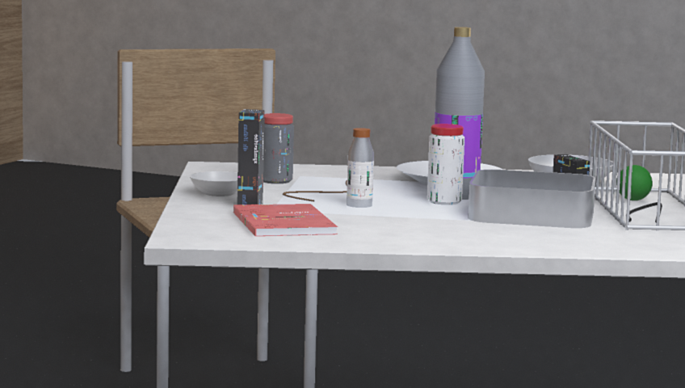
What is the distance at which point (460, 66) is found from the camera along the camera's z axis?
292.9 cm

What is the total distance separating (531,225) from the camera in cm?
274.6

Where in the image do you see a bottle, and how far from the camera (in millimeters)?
(360,170), 2850 millimeters

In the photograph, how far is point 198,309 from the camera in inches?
194.53

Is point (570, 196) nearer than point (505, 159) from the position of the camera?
Yes

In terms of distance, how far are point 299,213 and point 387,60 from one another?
4101 millimetres

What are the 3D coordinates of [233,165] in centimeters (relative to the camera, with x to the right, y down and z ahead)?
(-22.0, -5.8, 327.7)

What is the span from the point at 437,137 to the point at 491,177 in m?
0.129

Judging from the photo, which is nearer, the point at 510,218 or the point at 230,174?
the point at 510,218

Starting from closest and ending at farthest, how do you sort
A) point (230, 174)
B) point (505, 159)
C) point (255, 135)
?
1. point (255, 135)
2. point (230, 174)
3. point (505, 159)

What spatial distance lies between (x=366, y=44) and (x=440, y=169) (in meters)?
3.949

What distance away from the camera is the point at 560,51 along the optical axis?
646.1 centimetres

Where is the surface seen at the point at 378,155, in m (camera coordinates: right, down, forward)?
(0.152, -0.162, 6.856)

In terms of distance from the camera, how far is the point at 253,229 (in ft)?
8.562

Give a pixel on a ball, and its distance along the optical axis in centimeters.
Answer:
(637, 183), 297.0 centimeters

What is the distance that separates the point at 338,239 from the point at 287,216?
0.142 meters

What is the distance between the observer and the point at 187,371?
4302mm

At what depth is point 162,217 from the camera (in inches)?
107.32

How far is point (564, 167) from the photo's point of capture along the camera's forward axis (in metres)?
3.043
